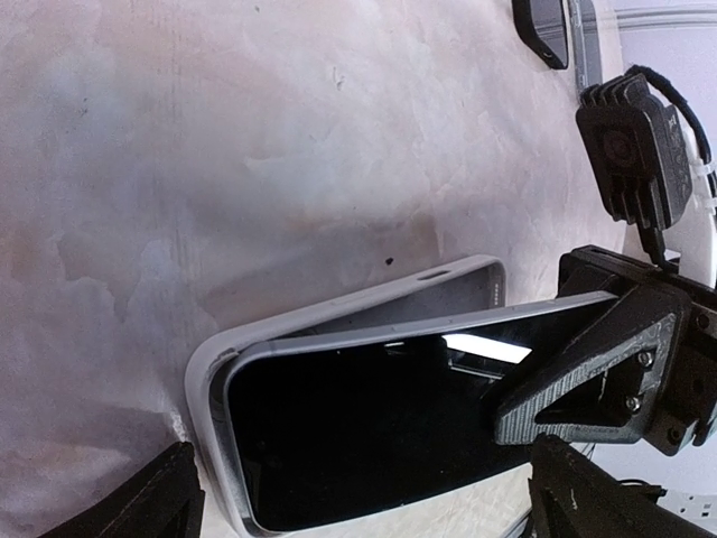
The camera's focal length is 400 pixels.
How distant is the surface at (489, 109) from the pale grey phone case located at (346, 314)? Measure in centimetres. Measured point to point, the pale grey phone case located at (346, 314) and the surface at (489, 109) are 13.2 cm apart.
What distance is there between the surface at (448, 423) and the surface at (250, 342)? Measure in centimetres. A string stretched from the surface at (448, 423) to the surface at (250, 342) would measure 6.5 cm.
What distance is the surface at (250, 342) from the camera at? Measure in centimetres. In camera coordinates, the surface at (250, 342) has a depth of 10.0 cm.
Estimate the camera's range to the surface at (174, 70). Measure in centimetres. The surface at (174, 70) lies at roughly 8.4 cm from the camera.
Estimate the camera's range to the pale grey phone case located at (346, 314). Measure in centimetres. The pale grey phone case located at (346, 314) has a depth from the camera of 12.9 cm.
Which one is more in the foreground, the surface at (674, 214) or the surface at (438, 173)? Of the surface at (674, 214) and the surface at (438, 173), the shallower in depth is the surface at (674, 214).
